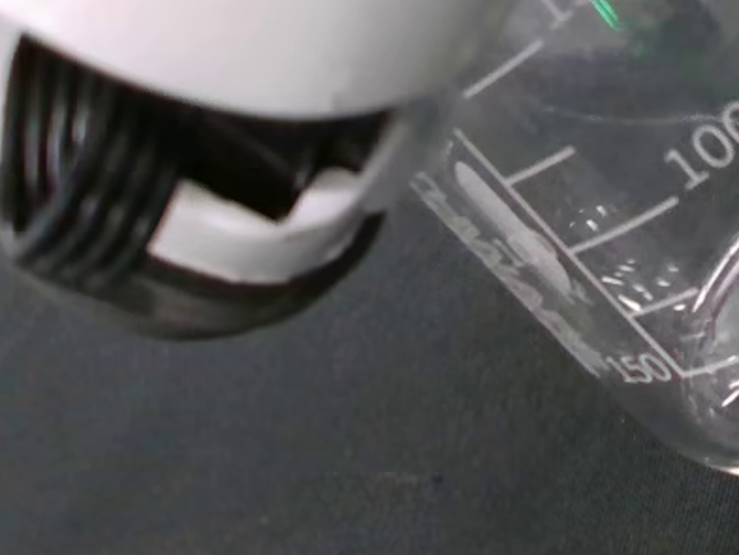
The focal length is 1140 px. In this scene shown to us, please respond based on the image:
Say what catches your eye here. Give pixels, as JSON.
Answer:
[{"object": "beaker", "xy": [721, 264]}]

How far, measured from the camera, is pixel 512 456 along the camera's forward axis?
188mm

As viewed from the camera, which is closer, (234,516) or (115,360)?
(234,516)

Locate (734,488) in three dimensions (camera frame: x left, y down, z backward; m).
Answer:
(-0.050, 0.029, -0.154)

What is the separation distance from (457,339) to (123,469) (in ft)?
0.322

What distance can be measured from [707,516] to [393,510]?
0.204 ft

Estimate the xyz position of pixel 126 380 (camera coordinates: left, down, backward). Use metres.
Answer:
(0.063, 0.027, -0.304)

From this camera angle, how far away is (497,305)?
0.218 meters

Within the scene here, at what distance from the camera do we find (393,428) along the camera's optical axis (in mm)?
214

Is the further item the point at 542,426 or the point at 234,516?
the point at 234,516

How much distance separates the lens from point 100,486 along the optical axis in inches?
10.85

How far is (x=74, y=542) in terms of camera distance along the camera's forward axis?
266 millimetres

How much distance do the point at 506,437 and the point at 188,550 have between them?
78 millimetres

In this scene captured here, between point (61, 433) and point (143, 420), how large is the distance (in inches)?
1.47

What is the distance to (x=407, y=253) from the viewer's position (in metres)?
0.253

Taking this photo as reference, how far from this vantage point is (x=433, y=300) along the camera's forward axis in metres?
0.233

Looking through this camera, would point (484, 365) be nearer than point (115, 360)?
Yes

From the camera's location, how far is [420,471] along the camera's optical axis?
20.1 centimetres
